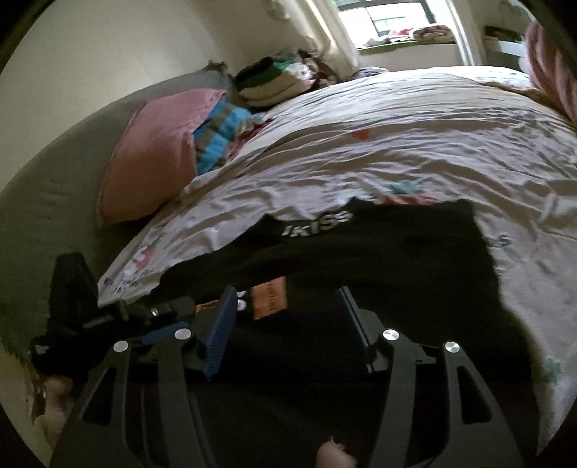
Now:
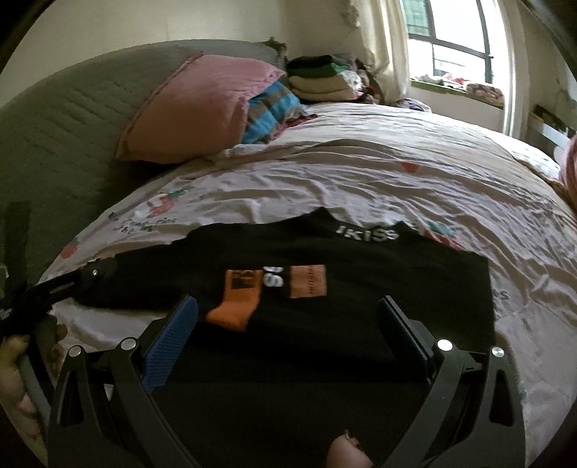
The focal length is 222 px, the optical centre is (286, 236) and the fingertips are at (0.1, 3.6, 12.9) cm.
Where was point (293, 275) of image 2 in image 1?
[254, 296]
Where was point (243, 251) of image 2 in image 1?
[212, 281]
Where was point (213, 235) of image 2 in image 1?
[181, 273]
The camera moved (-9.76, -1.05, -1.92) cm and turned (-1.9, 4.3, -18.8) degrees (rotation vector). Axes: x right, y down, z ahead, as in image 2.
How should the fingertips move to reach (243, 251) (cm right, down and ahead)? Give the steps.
Match in image 1: (212, 281)
Lens distortion: too large to triangulate
Depth by eye ≈ 31.4 cm
Right of the camera = (x - centre x) × depth / focal length = (243 - 286) × 31.4 / 222 = -6.1 cm
Down from the camera = (y - centre y) × depth / focal length = (251 - 236) × 31.4 / 222 = 2.1 cm
Offset = (right, down, depth) - fingertips = (-6.1, 2.1, 31.4) - (0.1, 3.6, 12.9) = (-6.2, -1.5, 18.5) cm
Between the fingers? no
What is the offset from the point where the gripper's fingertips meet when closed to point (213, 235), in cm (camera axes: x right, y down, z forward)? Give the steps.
Match in image 1: (181, 273)
Lens distortion: too large to triangulate
Depth by eye ≈ 33.8 cm
Right of the camera ≈ -11.6 cm
Down from the camera ≈ -0.2 cm
Offset = (right, down, depth) - fingertips = (-11.6, -0.2, 33.8) - (0.1, 3.6, 12.9) = (-11.7, -3.8, 20.9) cm
Between the fingers? no
